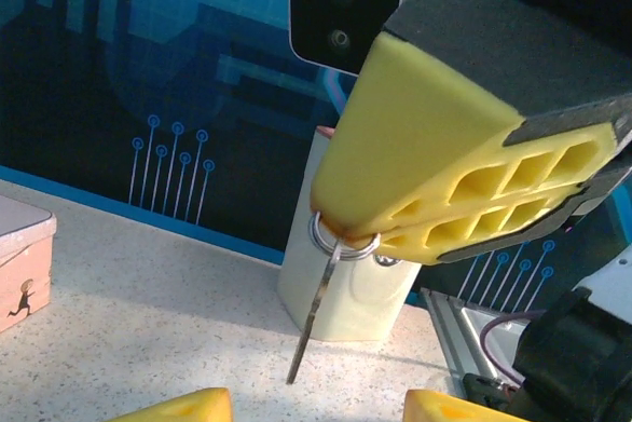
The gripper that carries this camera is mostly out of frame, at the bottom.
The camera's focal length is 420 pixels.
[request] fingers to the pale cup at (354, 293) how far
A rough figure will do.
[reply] 340 millimeters
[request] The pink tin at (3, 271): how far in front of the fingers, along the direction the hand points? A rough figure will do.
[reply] 197 millimeters
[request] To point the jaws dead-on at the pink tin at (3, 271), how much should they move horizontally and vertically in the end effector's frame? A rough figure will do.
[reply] Left 232 millimeters / down 75 millimeters
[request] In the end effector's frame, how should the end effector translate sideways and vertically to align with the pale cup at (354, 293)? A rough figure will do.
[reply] Right 38 millimeters / down 154 millimeters
